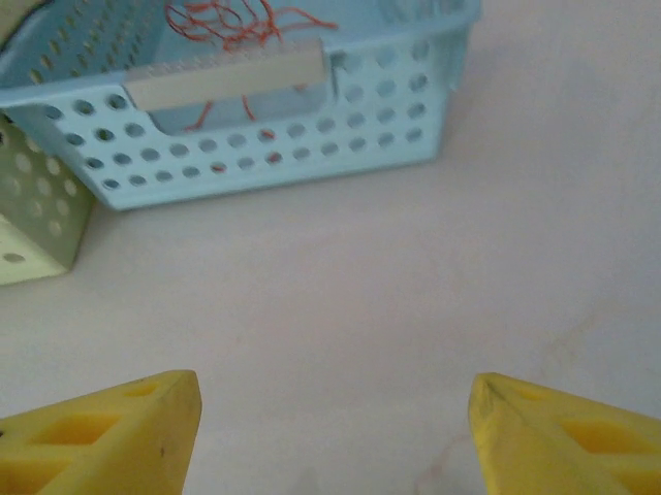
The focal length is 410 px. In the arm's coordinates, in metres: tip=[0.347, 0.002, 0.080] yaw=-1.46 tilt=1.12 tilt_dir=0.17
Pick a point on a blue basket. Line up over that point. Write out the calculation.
Blue basket: at (74, 67)
Going straight down, the gripper lands at: (356, 450)
Error right in the image ~ -0.145 m
Error up in the image ~ 0.185 m
Image right, in the arm's axes = (cos(yaw), sin(yaw)) = (cos(-1.46), sin(-1.46)) = (0.111, -0.994)
Image up, in the arm's axes = (-sin(yaw), cos(yaw)) = (0.994, 0.111)
Move = error right * image right + error up * image up = -0.145 * (0.111, -0.994) + 0.185 * (0.994, 0.111) = (0.168, 0.165) m
New position = tip + move = (0.347, 0.002) + (0.168, 0.165) = (0.515, 0.167) m
Distance to move = sqrt(0.168**2 + 0.165**2) = 0.235 m
Lined up before the move (within 0.02 m)? 0.235 >= 0.02, so no
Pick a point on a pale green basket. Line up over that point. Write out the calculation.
Pale green basket: at (46, 203)
Going straight down, the gripper lands at: (356, 450)
Error right in the image ~ -0.147 m
Error up in the image ~ 0.107 m
Image right, in the arm's axes = (cos(yaw), sin(yaw)) = (cos(-1.46), sin(-1.46)) = (0.111, -0.994)
Image up, in the arm's axes = (-sin(yaw), cos(yaw)) = (0.994, 0.111)
Move = error right * image right + error up * image up = -0.147 * (0.111, -0.994) + 0.107 * (0.994, 0.111) = (0.090, 0.158) m
New position = tip + move = (0.347, 0.002) + (0.090, 0.158) = (0.437, 0.160) m
Distance to move = sqrt(0.090**2 + 0.158**2) = 0.182 m
Lined up before the move (within 0.02 m)? 0.182 >= 0.02, so no
